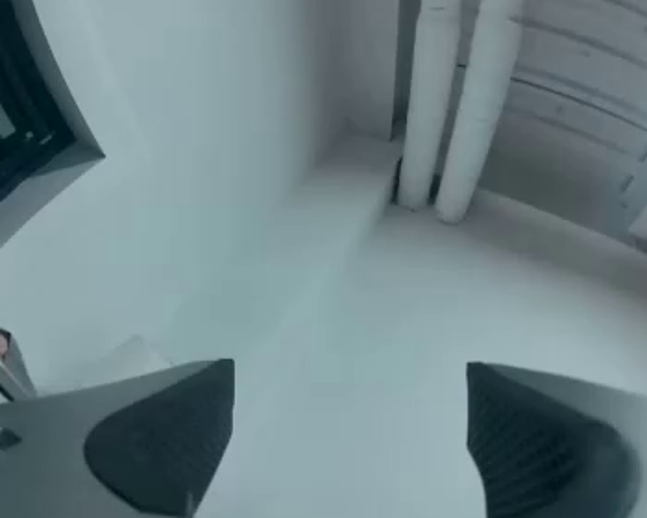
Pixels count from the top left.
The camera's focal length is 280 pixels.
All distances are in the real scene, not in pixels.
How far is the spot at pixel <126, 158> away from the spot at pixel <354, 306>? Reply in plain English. The estimated distance from the spot at pixel <354, 306> to the spot at pixel <126, 158> is 0.99 meters.
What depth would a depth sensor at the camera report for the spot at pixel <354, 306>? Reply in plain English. The spot at pixel <354, 306> is at a depth of 1.20 meters.
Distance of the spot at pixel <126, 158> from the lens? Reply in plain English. The spot at pixel <126, 158> lies at roughly 0.62 meters from the camera.
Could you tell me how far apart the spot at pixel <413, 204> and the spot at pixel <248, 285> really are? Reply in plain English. Going straight from the spot at pixel <413, 204> to the spot at pixel <248, 285> covers 0.97 meters.
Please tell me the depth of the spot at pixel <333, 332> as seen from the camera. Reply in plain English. From the lens, the spot at pixel <333, 332> is about 1.15 meters away.
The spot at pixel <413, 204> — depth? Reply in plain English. By my estimate, the spot at pixel <413, 204> is 1.46 meters from the camera.
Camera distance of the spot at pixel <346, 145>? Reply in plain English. The distance between the lens and the spot at pixel <346, 145> is 1.53 meters.
